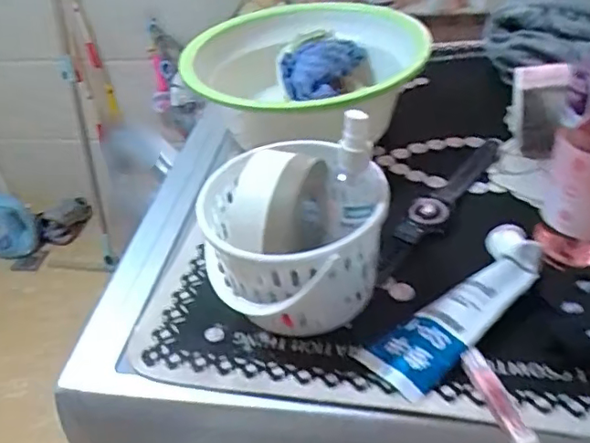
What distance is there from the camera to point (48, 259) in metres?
2.028

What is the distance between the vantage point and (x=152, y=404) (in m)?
0.403

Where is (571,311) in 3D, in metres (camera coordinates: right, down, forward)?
(0.189, 0.061, 0.382)

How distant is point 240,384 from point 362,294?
11.6 cm

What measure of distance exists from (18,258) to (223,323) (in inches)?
74.10

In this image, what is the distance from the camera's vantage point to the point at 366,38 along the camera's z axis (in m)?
0.727

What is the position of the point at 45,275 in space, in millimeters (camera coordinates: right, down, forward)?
(-901, 195, 2017)

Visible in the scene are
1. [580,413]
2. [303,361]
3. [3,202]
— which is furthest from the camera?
[3,202]

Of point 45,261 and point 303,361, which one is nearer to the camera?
point 303,361

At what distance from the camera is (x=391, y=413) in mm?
367

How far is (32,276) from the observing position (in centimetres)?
201.3

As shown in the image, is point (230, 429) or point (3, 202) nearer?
point (230, 429)

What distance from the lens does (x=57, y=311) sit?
6.244 ft

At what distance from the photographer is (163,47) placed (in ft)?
5.681

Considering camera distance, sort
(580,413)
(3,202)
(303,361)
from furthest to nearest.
(3,202), (303,361), (580,413)

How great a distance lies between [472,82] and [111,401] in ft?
2.083

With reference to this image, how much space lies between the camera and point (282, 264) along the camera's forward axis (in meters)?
0.360

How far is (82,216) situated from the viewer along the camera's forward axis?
2100mm

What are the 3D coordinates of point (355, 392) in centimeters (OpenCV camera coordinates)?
(4.1, 11.6, 37.7)

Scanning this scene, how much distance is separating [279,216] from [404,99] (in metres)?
0.475

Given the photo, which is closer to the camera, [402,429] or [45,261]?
[402,429]

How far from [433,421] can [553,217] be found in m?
0.192

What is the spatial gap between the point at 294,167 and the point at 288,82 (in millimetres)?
271
